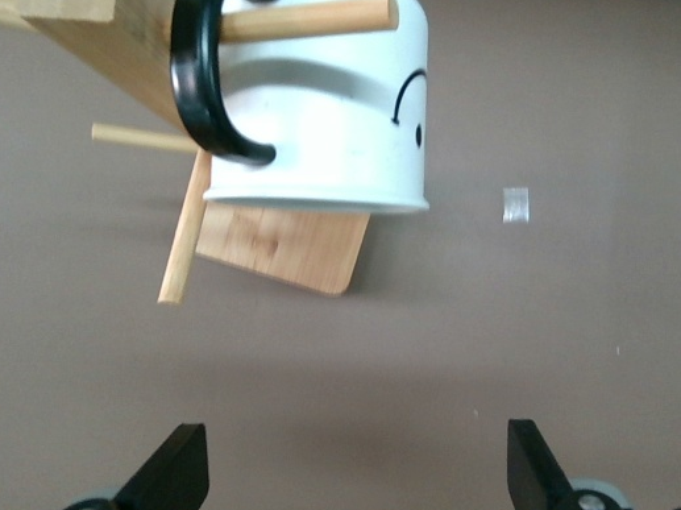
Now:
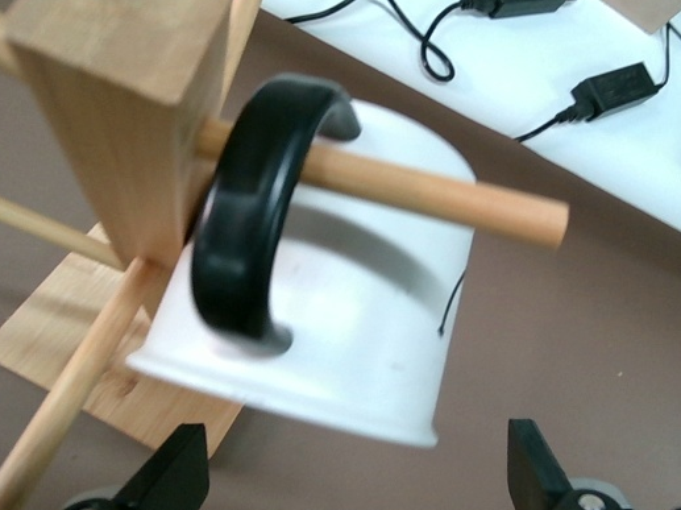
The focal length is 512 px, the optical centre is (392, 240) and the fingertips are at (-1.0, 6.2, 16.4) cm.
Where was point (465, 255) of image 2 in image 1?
[409, 57]
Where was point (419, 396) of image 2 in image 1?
[391, 170]
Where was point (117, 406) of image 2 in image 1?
[271, 262]
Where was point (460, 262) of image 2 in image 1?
[404, 64]
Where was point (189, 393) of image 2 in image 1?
[319, 236]
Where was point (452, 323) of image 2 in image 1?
[419, 115]
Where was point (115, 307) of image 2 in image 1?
[197, 172]
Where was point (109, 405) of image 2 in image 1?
[265, 262]
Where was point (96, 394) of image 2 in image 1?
[253, 257]
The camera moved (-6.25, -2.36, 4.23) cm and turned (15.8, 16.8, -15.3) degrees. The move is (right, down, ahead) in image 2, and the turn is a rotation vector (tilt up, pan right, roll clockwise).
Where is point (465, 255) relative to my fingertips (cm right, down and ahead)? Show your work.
Match in image 1: (409, 57)
Lens distortion: small
Without the rotation = (409, 57) rotated by (-15.8, -16.8, 15.3) degrees = (288, 193)
Disparity in x = 288 - 465 = -177 px
Pixels from centre = 288 - 392 = -104 px
Depth = (focal length * move right - pixels from centre * move ahead) / disparity = (512 * (-6.25) - (-104) * 4.23) / (-177) = (-3200 - (-439.92)) / (-177) = -2760.08 / (-177) = 15.6 cm
Right of the camera = (x - centre x) * depth / focal length = (465 - 392) * 15.6 / 512 = 2.2 cm
Down from the camera = (y - centre y) * depth / focal length = (255 - 240) * 15.6 / 512 = 0.5 cm
Offset = (right, down, depth) - fingertips = (2.2, 0.5, 15.6) - (-1.0, 6.2, 16.4) = (3.2, -5.7, -0.8) cm
Would closing now pinch that exact spot? no
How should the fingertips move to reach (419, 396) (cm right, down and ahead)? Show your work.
Match in image 1: (391, 170)
Lens distortion: small
Without the rotation = (391, 170) rotated by (-15.8, -16.8, 15.3) degrees = (237, 293)
Disparity in x = 237 - 419 = -182 px
Pixels from centre = 237 - 392 = -155 px
Depth = (focal length * move right - pixels from centre * move ahead) / disparity = (512 * (-6.25) - (-155) * 4.23) / (-182) = (-3200 - (-655.65)) / (-182) = -2544.35 / (-182) = 14.0 cm
Right of the camera = (x - centre x) * depth / focal length = (419 - 392) * 14.0 / 512 = 0.7 cm
Down from the camera = (y - centre y) * depth / focal length = (396 - 240) * 14.0 / 512 = 4.3 cm
Offset = (right, down, depth) - fingertips = (0.7, 4.3, 14.0) - (-1.0, 6.2, 16.4) = (1.7, -1.9, -2.4) cm
Would closing now pinch that exact spot? no
